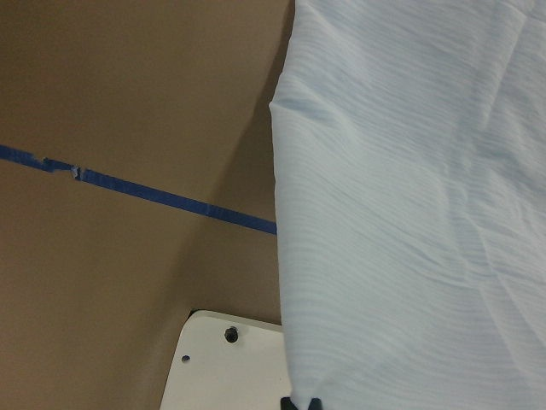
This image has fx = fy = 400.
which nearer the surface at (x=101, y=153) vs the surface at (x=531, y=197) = The surface at (x=101, y=153)
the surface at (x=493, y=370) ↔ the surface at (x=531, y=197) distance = 6.0 inches
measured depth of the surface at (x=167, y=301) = 12.1 inches
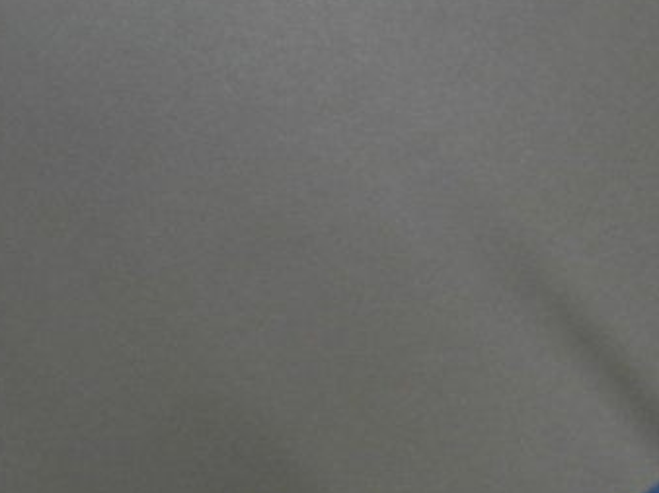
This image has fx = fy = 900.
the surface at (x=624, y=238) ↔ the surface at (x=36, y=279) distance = 5.1 inches
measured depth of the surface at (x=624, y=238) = 7.6 inches
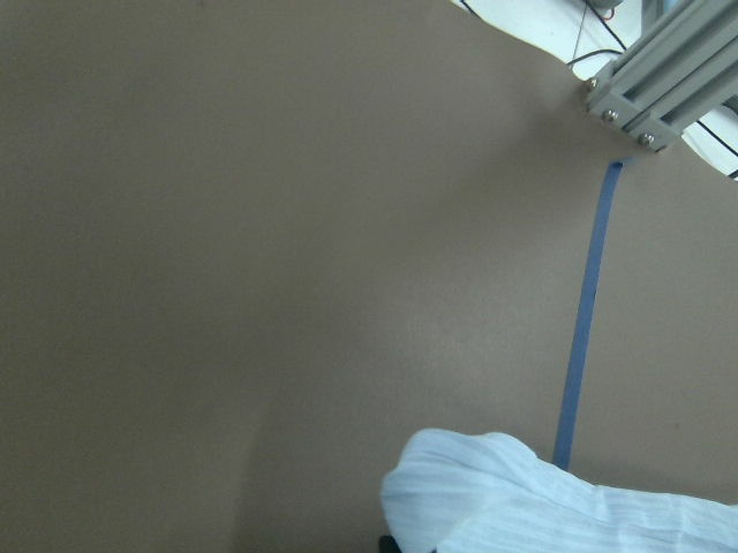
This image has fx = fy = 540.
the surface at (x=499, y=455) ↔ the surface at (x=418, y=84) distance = 9.0 inches
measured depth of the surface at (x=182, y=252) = 9.8 inches
